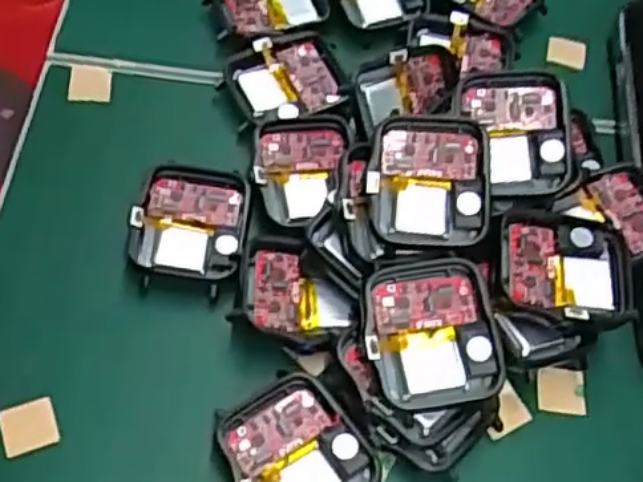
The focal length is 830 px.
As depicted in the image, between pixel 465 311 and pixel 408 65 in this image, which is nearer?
pixel 465 311

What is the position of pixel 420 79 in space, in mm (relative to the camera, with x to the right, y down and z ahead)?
(36, -59, 307)

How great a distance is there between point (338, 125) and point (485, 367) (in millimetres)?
107

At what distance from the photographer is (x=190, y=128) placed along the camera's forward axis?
1.027 feet

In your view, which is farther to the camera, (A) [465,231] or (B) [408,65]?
(B) [408,65]

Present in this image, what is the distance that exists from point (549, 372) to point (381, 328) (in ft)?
0.212

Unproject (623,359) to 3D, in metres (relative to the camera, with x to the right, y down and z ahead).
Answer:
(0.100, 0.039, 0.275)

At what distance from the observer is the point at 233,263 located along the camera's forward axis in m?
0.272

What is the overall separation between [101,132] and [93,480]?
13.4cm

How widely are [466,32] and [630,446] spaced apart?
17.2 cm

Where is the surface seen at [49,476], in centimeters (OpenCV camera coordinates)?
(-7.9, 6.8, 24.0)

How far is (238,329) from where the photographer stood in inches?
10.16

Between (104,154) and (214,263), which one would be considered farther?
(104,154)

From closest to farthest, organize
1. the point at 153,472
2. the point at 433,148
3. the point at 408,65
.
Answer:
the point at 153,472 → the point at 433,148 → the point at 408,65

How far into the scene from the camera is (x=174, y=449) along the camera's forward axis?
24.4 centimetres

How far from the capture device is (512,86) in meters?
0.277

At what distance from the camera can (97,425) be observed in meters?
0.249

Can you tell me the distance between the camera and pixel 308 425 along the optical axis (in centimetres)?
24.6

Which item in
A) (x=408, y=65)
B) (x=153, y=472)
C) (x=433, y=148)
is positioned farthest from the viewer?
(x=408, y=65)

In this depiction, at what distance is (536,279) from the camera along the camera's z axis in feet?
0.849

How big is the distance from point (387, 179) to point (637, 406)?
4.27 inches

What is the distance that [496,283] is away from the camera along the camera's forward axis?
0.258m

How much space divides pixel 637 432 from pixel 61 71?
0.802 ft
